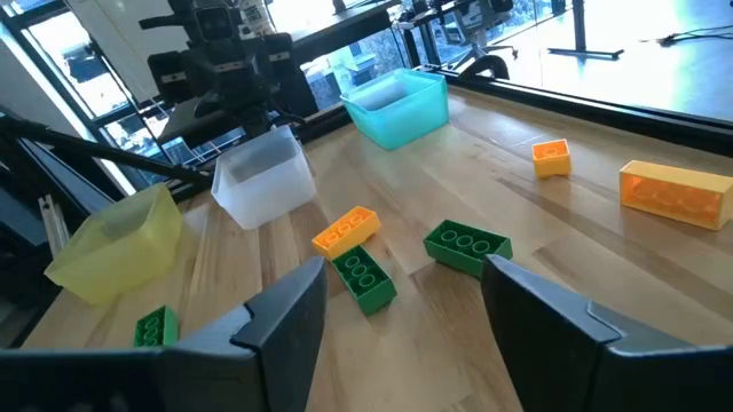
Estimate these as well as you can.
Is the green block located at (370, 285)'s width under 1.3 centimeters?
=> nope
Between the orange-yellow block located at (685, 195) and the green block located at (370, 285), how far is it (centimetres)?
=> 23.3 centimeters
